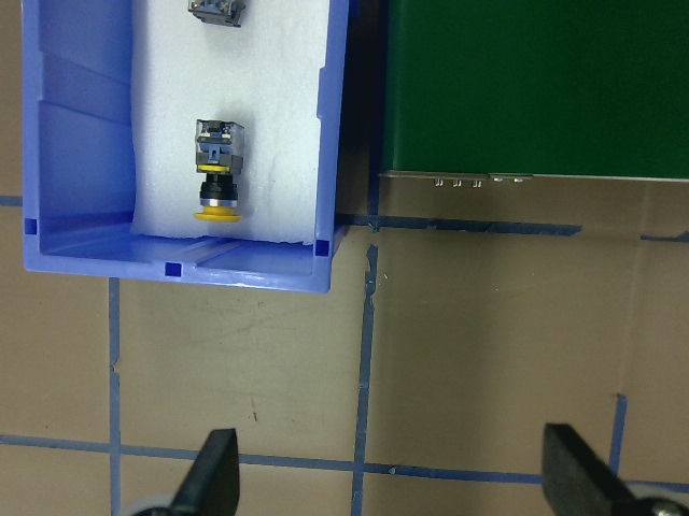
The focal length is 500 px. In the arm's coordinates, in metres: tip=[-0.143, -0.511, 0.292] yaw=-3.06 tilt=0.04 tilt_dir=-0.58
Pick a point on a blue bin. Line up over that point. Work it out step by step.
Blue bin: at (80, 176)
Where the gripper would land: (374, 293)
Error right in the image ≈ -0.210 m
Error up in the image ≈ 0.103 m
Image right, in the arm's axes = (cos(yaw), sin(yaw)) = (cos(-3.06), sin(-3.06)) = (-0.997, -0.082)
Image up, in the arm's axes = (-sin(yaw), cos(yaw)) = (0.082, -0.997)
Move = error right × image right + error up × image up = -0.210 × (-0.997, -0.082) + 0.103 × (0.082, -0.997) = (0.218, -0.085) m
Target = tip + move = (-0.143, -0.511) + (0.218, -0.085) = (0.075, -0.596) m
Distance to move = √(0.218² + (-0.085)²) = 0.234 m
Already lined up (within 0.02 m)? 0.234 ≥ 0.02, so no
